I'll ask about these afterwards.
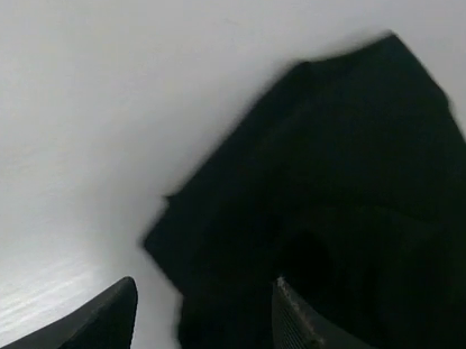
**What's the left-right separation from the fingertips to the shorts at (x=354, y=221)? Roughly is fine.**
From here, 10 cm right.

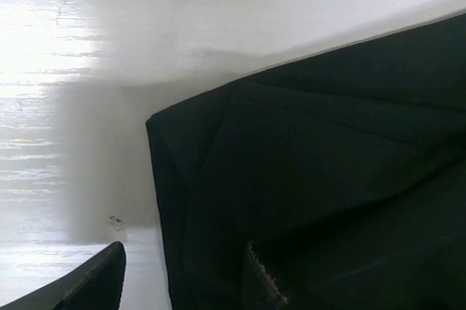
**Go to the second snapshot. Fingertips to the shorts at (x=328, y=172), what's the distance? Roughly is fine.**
Close to 6 cm.

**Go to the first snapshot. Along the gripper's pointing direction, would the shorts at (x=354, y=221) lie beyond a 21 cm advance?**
no

